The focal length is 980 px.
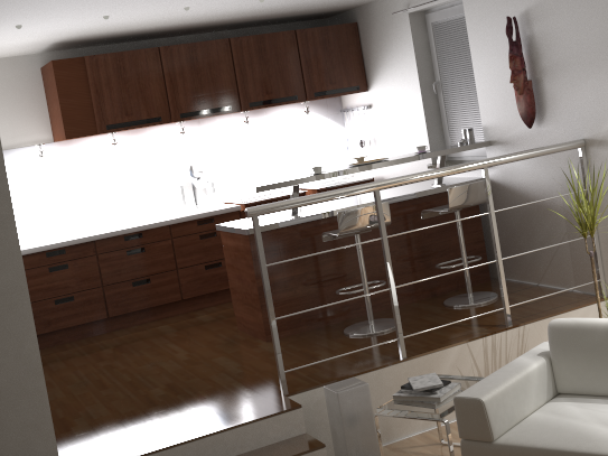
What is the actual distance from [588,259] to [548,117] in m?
0.99

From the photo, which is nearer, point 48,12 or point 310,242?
point 48,12

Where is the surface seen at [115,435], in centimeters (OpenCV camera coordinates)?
(-98, 108, 534)

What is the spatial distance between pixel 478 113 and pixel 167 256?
2811 millimetres

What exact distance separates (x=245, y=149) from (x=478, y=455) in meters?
5.12

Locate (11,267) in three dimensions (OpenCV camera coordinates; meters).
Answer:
(-1.41, 0.18, 4.91)

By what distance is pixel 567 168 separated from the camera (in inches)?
253

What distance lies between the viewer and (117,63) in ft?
26.2

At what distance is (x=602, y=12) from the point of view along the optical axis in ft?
19.0

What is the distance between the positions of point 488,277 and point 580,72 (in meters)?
1.97

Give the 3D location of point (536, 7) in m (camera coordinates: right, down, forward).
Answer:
(1.55, -1.47, 6.36)

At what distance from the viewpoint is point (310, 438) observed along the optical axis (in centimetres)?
517

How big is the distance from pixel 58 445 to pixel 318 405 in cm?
139

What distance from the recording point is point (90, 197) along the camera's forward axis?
861 cm

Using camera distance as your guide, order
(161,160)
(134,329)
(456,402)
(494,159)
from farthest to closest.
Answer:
1. (161,160)
2. (134,329)
3. (494,159)
4. (456,402)

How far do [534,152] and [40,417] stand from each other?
3.24m

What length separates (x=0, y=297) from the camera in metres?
4.90

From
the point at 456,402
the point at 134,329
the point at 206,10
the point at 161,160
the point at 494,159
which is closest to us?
the point at 456,402

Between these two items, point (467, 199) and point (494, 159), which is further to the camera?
point (467, 199)

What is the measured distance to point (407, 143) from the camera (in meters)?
8.41

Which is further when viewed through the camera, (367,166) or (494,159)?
(367,166)

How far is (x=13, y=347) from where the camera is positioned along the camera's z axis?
4933mm

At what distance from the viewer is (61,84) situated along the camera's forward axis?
786 centimetres
